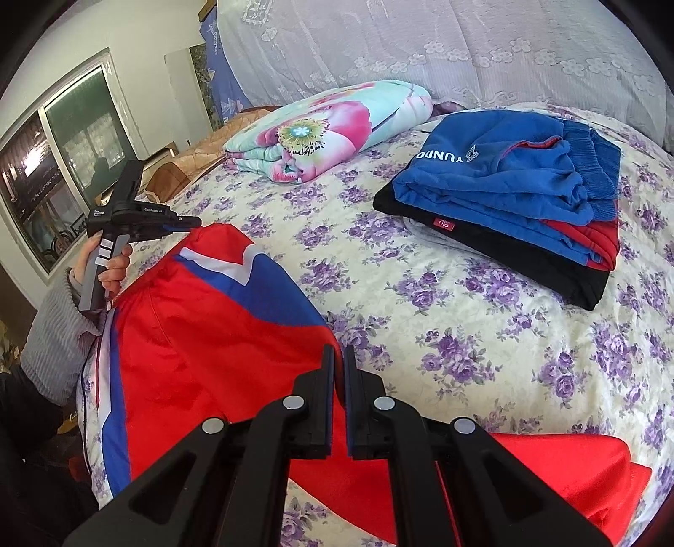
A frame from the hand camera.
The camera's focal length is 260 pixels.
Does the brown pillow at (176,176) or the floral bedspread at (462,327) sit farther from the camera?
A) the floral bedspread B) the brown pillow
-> B)
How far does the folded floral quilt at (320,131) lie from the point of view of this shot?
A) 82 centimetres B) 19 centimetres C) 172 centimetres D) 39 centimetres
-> D)
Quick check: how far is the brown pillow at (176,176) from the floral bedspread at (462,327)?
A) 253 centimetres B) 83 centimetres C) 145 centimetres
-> B)
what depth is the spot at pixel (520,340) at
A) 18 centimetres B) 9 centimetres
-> A)
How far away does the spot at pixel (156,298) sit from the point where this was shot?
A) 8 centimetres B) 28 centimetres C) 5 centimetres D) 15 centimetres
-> B)
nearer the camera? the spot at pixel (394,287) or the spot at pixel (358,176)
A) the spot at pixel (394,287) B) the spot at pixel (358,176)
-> A)
